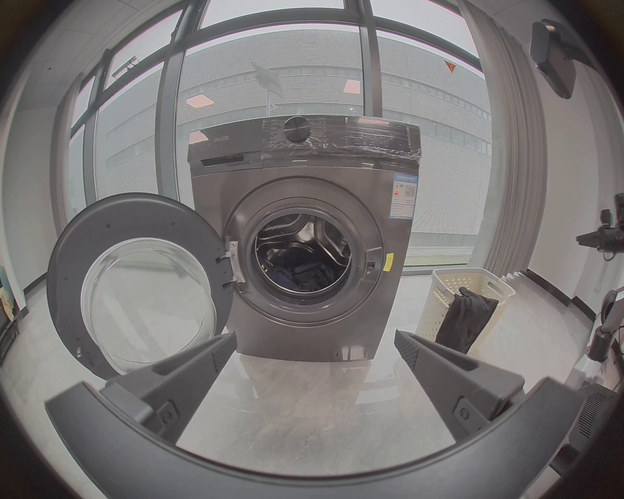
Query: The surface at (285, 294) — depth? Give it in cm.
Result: 55.5 centimeters.
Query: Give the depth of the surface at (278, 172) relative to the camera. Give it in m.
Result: 0.363 meters.
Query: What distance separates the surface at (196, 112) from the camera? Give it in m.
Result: 0.873 meters.
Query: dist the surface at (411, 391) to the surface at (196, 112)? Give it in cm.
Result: 201.7 centimeters.
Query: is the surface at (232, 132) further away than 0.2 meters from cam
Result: Yes.
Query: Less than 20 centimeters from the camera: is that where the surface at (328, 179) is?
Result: No.
